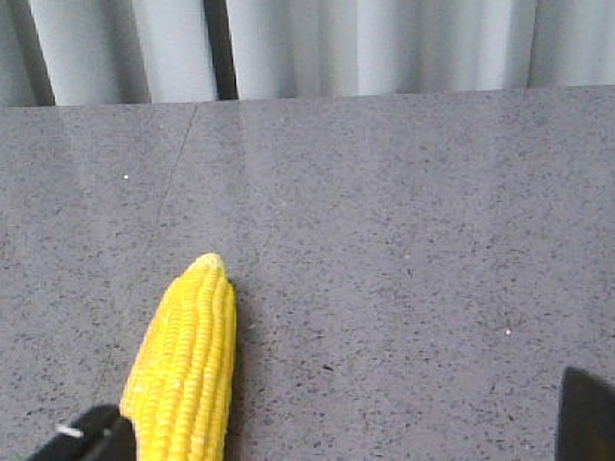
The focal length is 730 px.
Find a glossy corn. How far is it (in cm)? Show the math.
Position in the image: (179, 391)
Edges: (125, 388), (228, 402)
Size in the image = √((228 - 125)² + (402 - 388)²) = 104 px
Real size ≈ 4.7 cm
Depth = focal length × real size / size in the image = 730 × 4.7 / 104 = 33.0 cm
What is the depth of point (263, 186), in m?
0.565
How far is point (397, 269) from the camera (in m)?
0.473
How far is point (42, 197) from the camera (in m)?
0.564
